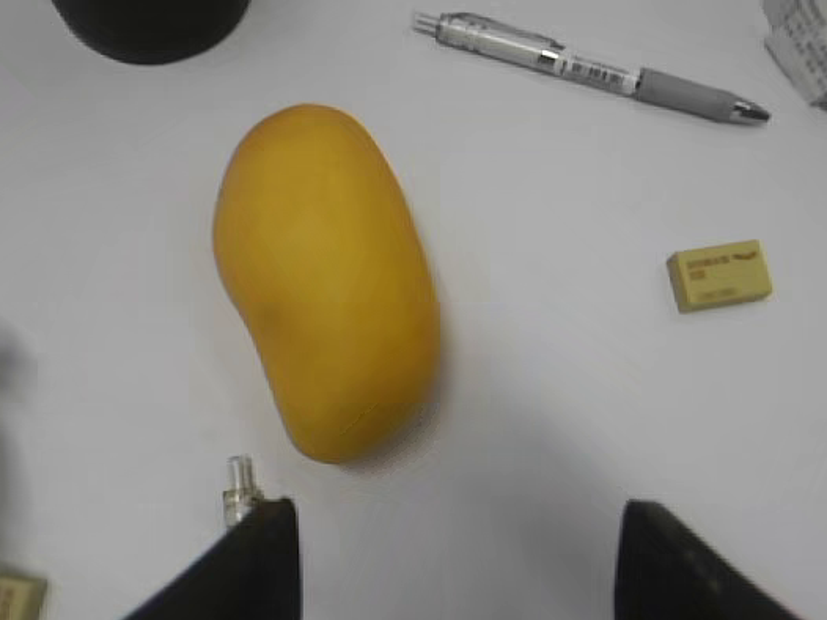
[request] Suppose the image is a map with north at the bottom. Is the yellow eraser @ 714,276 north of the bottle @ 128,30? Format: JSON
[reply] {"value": "yes"}
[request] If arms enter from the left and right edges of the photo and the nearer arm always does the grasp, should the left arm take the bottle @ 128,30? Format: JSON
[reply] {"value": "yes"}
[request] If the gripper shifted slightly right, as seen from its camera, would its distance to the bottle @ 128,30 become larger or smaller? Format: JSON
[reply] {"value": "larger"}
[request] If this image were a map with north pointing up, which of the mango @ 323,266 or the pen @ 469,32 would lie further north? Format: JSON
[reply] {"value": "the pen"}
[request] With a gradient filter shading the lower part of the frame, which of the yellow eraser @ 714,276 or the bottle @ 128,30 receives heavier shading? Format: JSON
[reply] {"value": "the yellow eraser"}
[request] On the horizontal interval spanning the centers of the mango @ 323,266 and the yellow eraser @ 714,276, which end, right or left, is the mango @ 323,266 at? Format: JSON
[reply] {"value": "left"}
